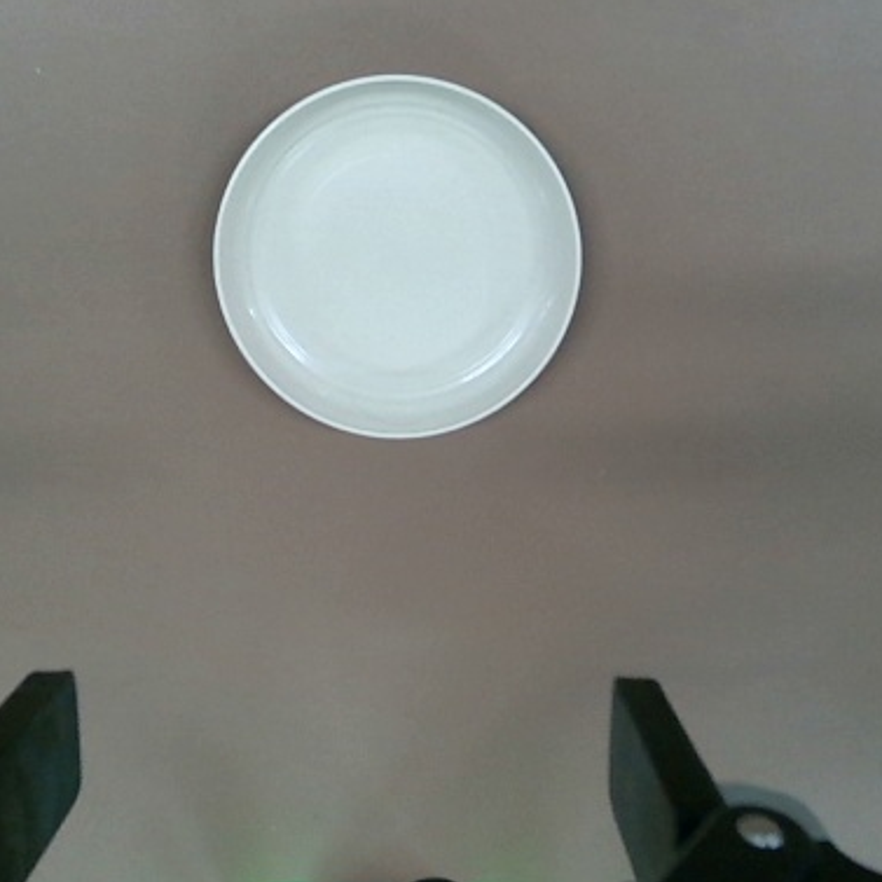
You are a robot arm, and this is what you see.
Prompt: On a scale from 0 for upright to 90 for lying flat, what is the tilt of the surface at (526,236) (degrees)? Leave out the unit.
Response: 71

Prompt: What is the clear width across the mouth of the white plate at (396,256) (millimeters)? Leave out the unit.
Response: 187

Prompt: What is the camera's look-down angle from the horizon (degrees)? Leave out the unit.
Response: 68

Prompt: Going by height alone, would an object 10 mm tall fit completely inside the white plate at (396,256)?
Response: Yes.

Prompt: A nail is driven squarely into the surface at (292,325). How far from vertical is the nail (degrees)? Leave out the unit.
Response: 14

